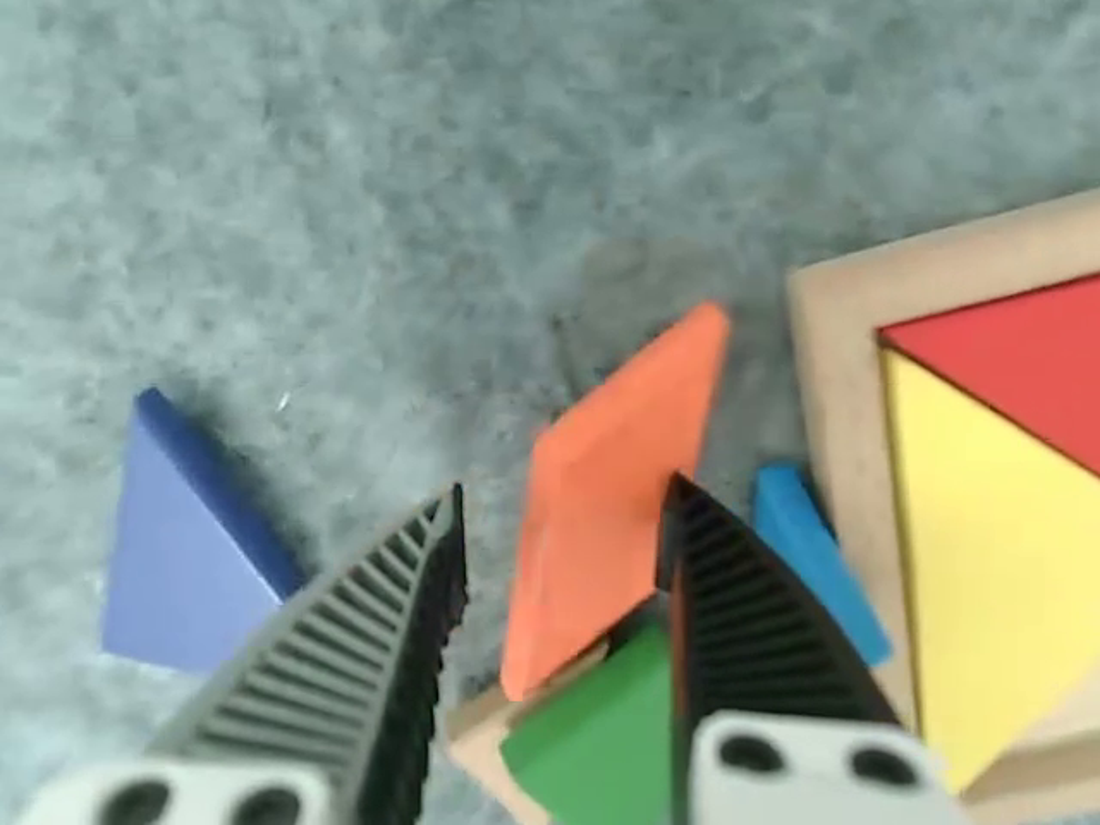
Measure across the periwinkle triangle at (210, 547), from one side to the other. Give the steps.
Real size ≈ 3.5 cm
Opposite edges: (193, 670), (224, 452)
Apparent size = √((224 − 193)² + (670 − 452)²) = 220 px
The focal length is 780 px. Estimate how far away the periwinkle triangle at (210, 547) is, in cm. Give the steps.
Depth = focal length × real size ÷ apparent size = 780 × 3.5 ÷ 220 = 12.4 cm
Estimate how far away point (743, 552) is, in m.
0.100
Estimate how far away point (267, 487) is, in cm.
12.0
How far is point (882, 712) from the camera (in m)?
0.079
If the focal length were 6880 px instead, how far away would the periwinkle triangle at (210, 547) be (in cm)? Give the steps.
Depth = focal length × real size ÷ apparent size = 6880 × 3.5 ÷ 220 = 109.5 cm
